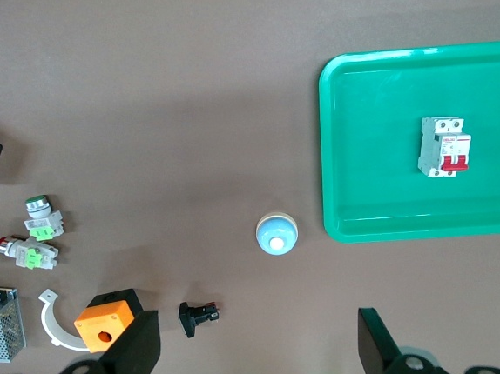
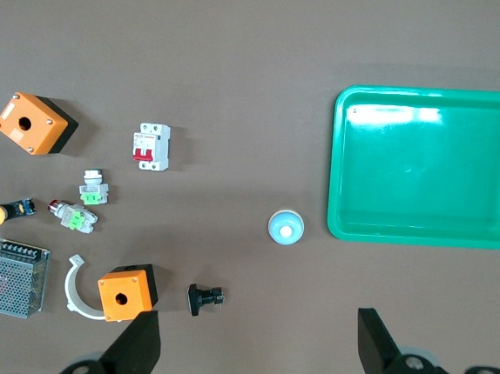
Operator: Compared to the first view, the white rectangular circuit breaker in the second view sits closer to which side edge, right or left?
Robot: left
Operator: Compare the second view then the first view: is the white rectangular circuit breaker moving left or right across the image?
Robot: right
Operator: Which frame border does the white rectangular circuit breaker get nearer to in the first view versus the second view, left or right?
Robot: right
